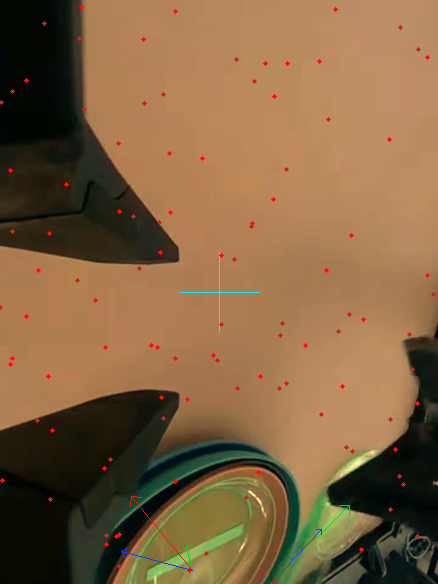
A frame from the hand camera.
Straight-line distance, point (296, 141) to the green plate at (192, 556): 364 millimetres.
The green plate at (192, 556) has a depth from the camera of 349 millimetres.
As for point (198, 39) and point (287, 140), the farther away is point (287, 140).
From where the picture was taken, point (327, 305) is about 391 millimetres away.
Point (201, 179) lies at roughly 271 millimetres from the camera.
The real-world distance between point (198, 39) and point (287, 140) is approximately 99 millimetres.
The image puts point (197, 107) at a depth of 255 millimetres.
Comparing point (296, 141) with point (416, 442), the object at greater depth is point (296, 141).
